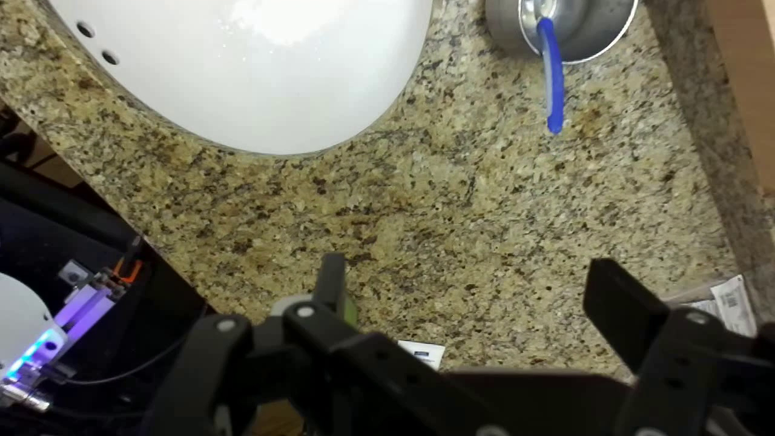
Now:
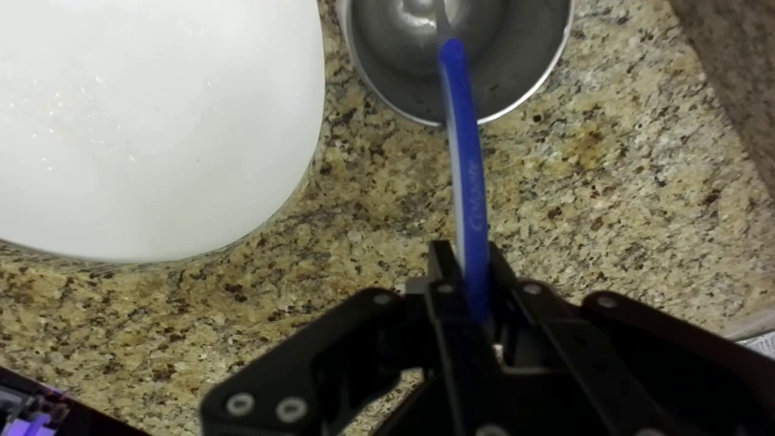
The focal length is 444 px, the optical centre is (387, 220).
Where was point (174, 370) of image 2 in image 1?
[251, 245]
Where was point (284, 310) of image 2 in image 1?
[350, 208]
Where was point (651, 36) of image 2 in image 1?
[640, 50]
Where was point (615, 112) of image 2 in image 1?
[611, 98]
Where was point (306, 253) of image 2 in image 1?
[379, 163]
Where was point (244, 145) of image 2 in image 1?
[355, 75]
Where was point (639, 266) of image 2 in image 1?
[613, 223]
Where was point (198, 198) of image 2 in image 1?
[310, 109]
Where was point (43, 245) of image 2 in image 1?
[186, 124]
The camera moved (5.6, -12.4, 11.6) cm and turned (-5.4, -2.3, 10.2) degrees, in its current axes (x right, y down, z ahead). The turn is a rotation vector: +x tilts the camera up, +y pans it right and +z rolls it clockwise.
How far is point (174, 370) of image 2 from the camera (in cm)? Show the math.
In image 1: (251, 245)
Lens distortion: small
With the camera's turn undone = (251, 245) rotated by (5.4, 2.3, -10.2) degrees = (273, 225)
Parallax in y = 225 - 370 = -145 px
Pixels from centre = 225 - 220 = 5 px
Depth = (focal length * move down - pixels from centre * move ahead) / parallax = (444 * (-12.4) - 5 * 11.6) / (-145) = (-5505.6 - 58) / (-145) = -5563.6 / (-145) = 38.4 cm
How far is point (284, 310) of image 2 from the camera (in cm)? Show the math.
In image 1: (350, 208)
Lens distortion: small
With the camera's turn undone = (350, 208) rotated by (5.4, 2.3, -10.2) degrees = (362, 171)
Parallax in y = 171 - 310 = -139 px
Pixels from centre = 171 - 220 = -49 px
Depth = (focal length * move down - pixels from centre * move ahead) / parallax = (444 * (-12.4) - (-49) * 11.6) / (-139) = (-5505.6 - (-568.4)) / (-139) = -4937.2 / (-139) = 35.5 cm
